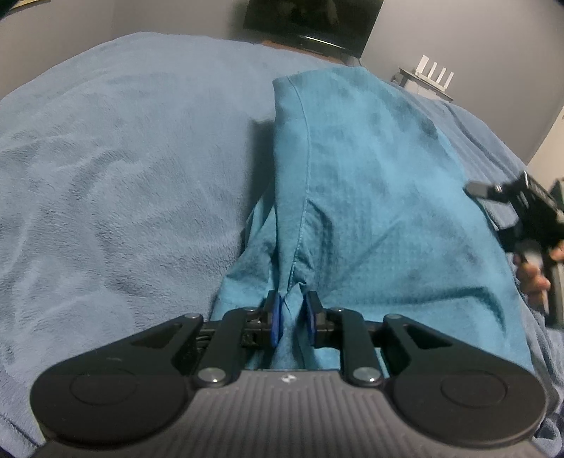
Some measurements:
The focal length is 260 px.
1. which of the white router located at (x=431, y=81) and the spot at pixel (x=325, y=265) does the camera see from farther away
The white router located at (x=431, y=81)
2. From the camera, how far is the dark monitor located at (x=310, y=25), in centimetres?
119.4cm
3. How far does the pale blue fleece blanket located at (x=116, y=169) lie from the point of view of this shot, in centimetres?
22.1cm
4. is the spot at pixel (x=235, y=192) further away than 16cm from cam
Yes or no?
Yes
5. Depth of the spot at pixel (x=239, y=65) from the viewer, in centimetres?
52.7cm
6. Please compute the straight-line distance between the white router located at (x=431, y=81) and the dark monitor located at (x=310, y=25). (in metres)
0.921m
